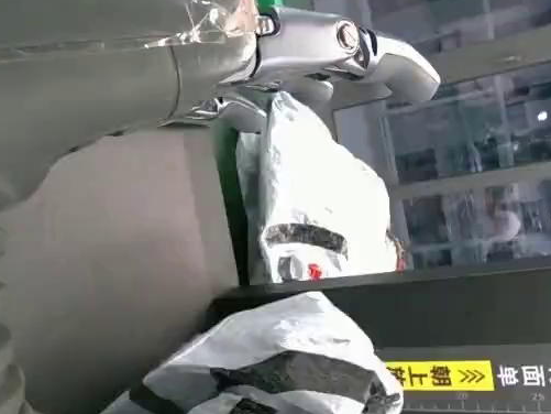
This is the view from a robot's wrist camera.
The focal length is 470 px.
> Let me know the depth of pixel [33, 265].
approx. 9.7 in
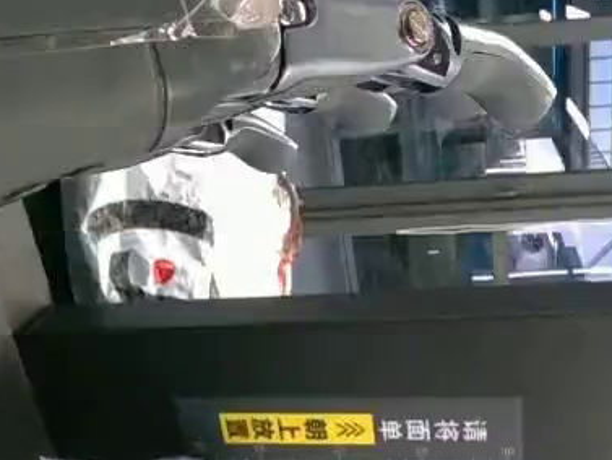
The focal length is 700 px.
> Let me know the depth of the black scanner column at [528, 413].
approx. 13.3 in
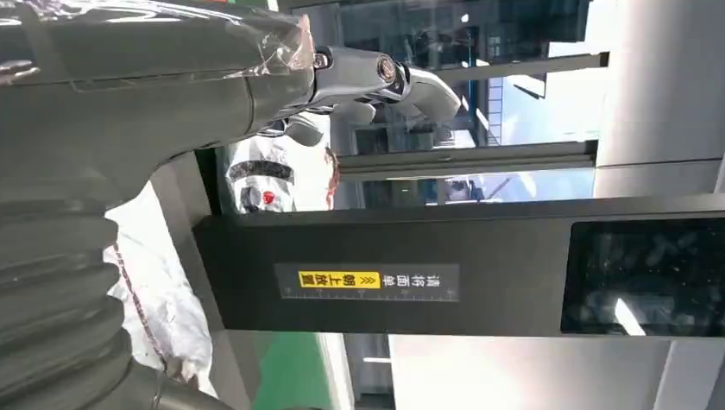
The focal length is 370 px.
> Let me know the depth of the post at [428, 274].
approx. 14.2 in
